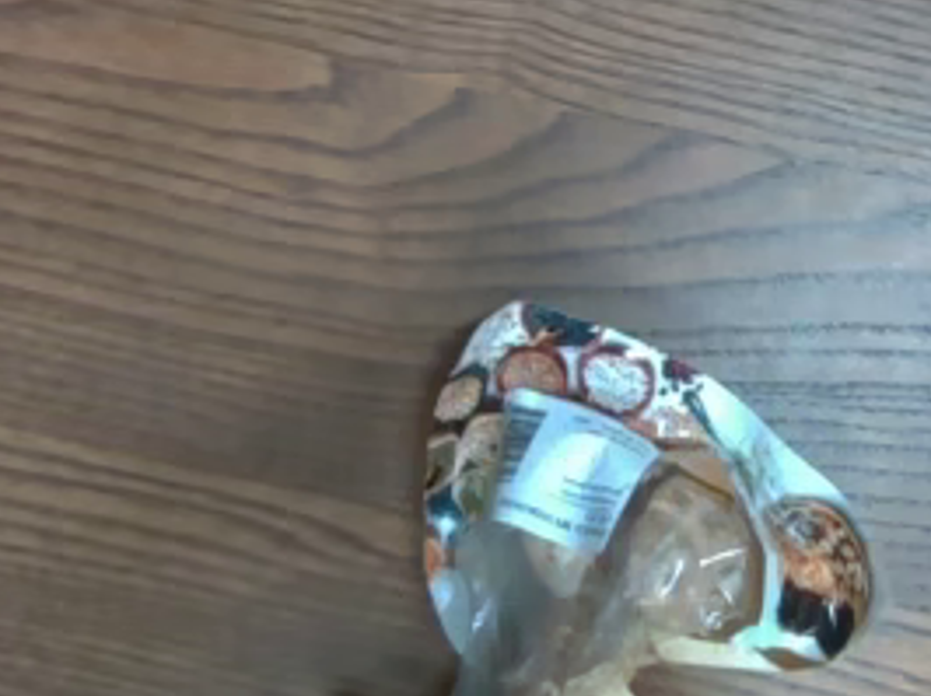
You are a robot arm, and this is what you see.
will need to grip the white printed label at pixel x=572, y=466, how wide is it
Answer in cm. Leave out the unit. 3
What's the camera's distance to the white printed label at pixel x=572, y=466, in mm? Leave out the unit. 290
